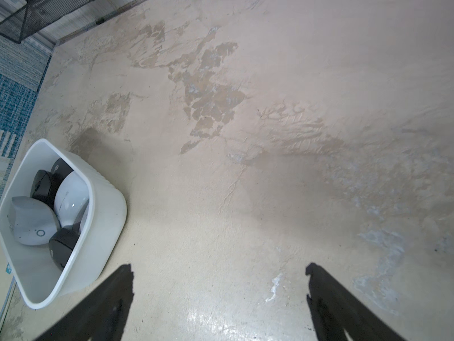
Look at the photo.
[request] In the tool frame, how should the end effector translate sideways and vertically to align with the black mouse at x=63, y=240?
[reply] Left by 235 mm, then down by 128 mm.
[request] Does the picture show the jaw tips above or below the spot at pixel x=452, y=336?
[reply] Above.
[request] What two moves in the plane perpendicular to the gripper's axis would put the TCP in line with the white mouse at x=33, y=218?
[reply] Left by 299 mm, then down by 113 mm.
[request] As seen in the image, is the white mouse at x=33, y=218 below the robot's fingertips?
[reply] No.
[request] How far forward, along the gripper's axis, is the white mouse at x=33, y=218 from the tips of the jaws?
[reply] 173 mm.
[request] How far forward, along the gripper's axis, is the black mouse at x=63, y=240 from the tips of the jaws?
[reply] 145 mm.
